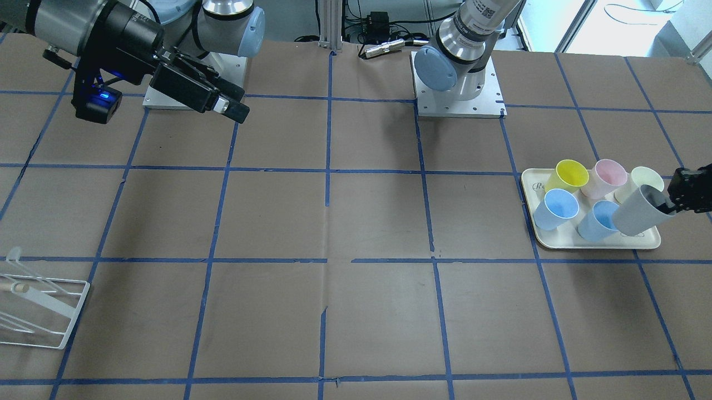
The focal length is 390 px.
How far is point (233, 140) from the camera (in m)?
1.001
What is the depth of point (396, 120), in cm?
105.8
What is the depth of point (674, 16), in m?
2.459
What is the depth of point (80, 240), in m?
0.850
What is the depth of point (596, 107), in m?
1.120
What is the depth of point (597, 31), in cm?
257.8
